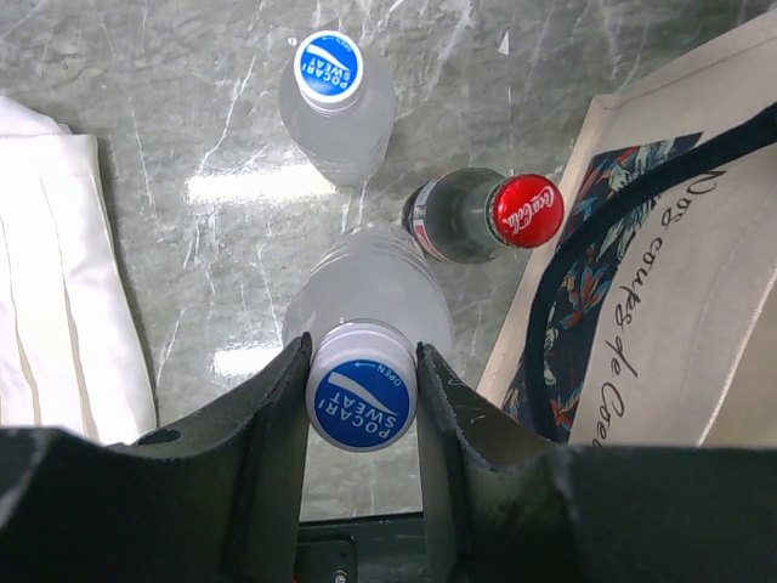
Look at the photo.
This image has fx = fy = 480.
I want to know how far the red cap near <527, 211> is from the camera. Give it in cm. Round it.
17 cm.
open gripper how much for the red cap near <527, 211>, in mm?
26 mm.
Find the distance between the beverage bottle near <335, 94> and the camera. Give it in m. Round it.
0.20 m.
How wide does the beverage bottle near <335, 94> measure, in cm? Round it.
6 cm.
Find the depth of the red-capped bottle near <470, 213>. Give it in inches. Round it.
8 in.
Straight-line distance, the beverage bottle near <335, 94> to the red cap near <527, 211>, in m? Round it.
0.10 m.
